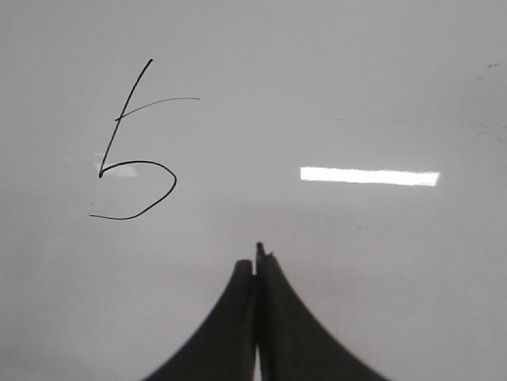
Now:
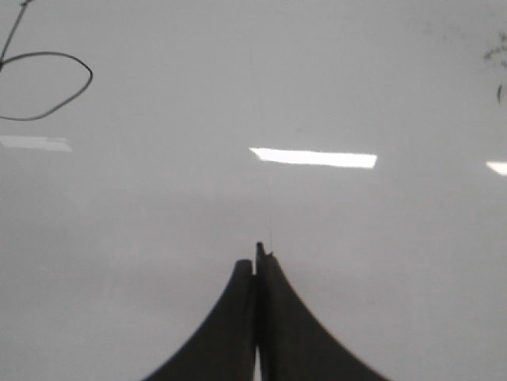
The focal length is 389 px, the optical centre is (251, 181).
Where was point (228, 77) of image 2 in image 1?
[294, 182]
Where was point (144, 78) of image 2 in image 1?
[220, 183]
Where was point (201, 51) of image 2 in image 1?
[269, 159]
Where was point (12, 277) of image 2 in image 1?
[112, 354]
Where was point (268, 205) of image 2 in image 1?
[333, 299]
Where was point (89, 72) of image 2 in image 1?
[175, 179]
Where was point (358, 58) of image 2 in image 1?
[415, 164]
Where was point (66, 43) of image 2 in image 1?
[156, 155]
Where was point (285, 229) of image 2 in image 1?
[350, 323]
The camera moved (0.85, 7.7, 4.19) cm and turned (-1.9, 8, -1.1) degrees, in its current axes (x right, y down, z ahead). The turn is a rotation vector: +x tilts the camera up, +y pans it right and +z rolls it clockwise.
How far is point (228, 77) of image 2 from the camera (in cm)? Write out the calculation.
Match in image 1: (294, 182)
Lens distortion: small
With the camera's turn undone = (294, 182) rotated by (1.9, -8, 1.1) degrees = (240, 169)
Disparity in y = 169 - 77 = 92 px
Pixels from centre = 169 - 181 = -12 px
Depth = (focal length * move down - pixels from centre * move ahead) / disparity = (389 * 7.7 - (-12) * 4.19) / 92 = (2995.3 - (-50.28)) / 92 = 3045.58 / 92 = 33.1 cm
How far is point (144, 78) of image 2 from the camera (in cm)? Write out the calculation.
Match in image 1: (220, 183)
Lens distortion: small
With the camera's turn undone = (220, 183) rotated by (1.9, -8, 1.1) degrees = (164, 169)
Disparity in y = 169 - 78 = 91 px
Pixels from centre = 169 - 181 = -12 px
Depth = (focal length * move down - pixels from centre * move ahead) / disparity = (389 * 7.7 - (-12) * 4.19) / 91 = (2995.3 - (-50.28)) / 91 = 3045.58 / 91 = 33.5 cm
